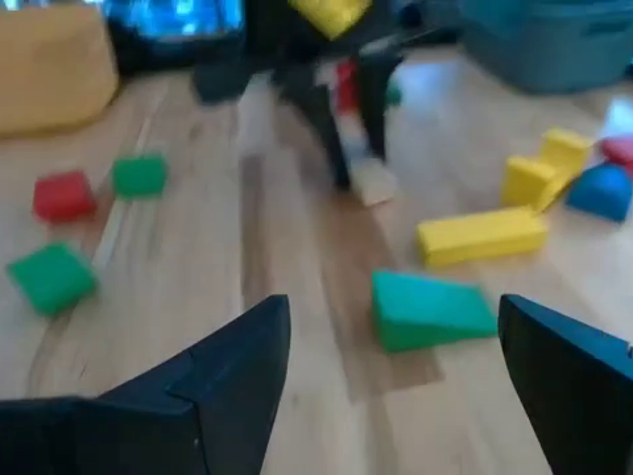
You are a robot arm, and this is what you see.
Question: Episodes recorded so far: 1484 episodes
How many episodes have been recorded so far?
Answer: 1484 episodes

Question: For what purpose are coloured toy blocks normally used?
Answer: They are normally used for building and stacking structures during play.

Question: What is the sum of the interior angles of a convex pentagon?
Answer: The interior angles of a convex pentagon sum to 540 degrees.

Question: What's the as-the-crow-flies distance from pixel (x=508, y=128) to the green block @ (x=430, y=310)? I need it in centimeters. Answer in JSON.
Answer: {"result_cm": 23.6}

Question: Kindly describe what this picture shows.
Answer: The picture shows a blurred view past two dark gripper fingers of a wooden surface scattered with red, green, yellow and blue blocks, with another dark device in the background.

Question: between pixel (x=508, y=128) and the green block @ (x=430, y=310) which is further from camera
Answer in JSON.
Answer: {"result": "pixel (x=508, y=128)"}

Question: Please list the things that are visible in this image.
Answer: Coloured blocks, a wooden surface, dark gripper fingers, another dark device and a blue container are visible.

